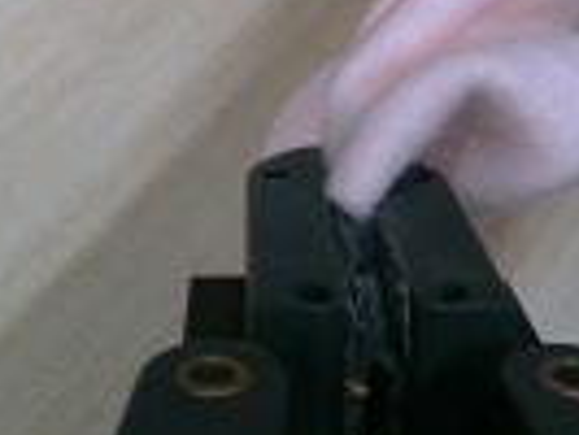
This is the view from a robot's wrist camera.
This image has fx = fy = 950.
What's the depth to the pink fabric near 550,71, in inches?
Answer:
3.9 inches.
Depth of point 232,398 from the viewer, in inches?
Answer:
2.8 inches.
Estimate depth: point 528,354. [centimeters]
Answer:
7.6 centimeters.
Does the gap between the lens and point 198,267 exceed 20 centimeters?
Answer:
No.
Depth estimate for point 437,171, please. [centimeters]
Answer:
10.0 centimeters.
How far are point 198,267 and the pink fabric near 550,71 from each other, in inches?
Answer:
2.5 inches.
